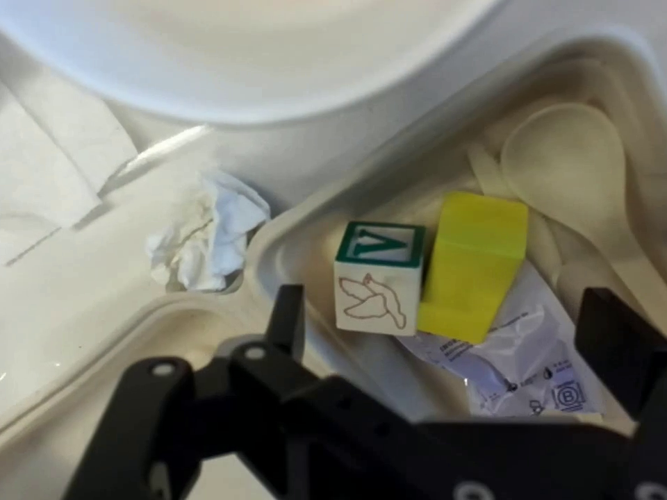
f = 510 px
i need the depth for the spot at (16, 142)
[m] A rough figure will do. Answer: 0.20 metres
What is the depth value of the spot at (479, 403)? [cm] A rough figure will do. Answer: 21 centimetres
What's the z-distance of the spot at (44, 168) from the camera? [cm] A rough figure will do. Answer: 20 centimetres
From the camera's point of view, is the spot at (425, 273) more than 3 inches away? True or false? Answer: true
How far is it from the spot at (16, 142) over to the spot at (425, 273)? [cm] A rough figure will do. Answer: 16 centimetres
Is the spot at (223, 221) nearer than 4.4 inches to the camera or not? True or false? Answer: false
